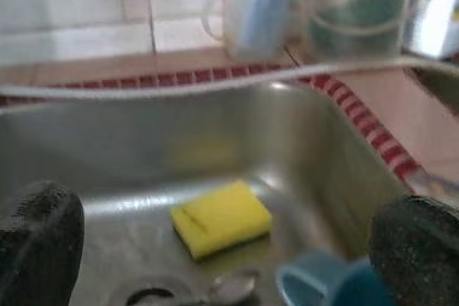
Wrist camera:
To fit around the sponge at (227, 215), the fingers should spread 9.7 centimetres.
